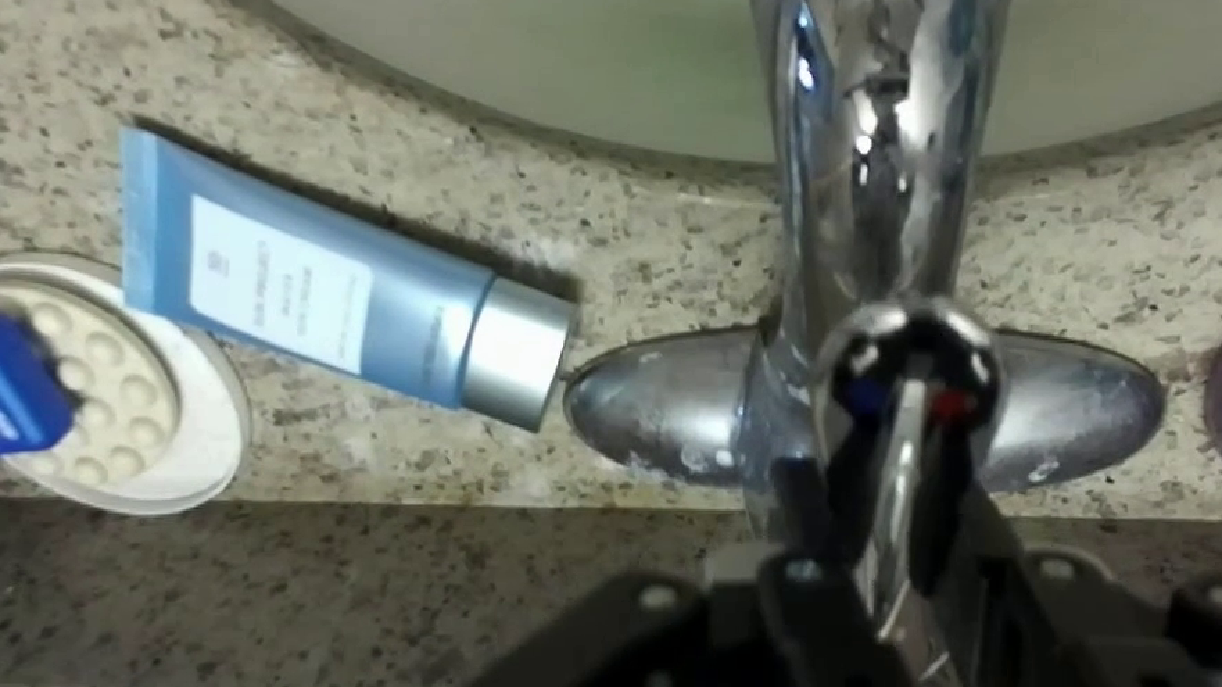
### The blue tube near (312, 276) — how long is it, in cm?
Around 11.9 cm, longest side.

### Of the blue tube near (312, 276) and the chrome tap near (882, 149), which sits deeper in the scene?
The blue tube, by depth.

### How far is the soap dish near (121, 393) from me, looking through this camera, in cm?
Looks like 29.1 cm.

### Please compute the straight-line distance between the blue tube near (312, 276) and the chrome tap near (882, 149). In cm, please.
I'd say 15.5 cm.

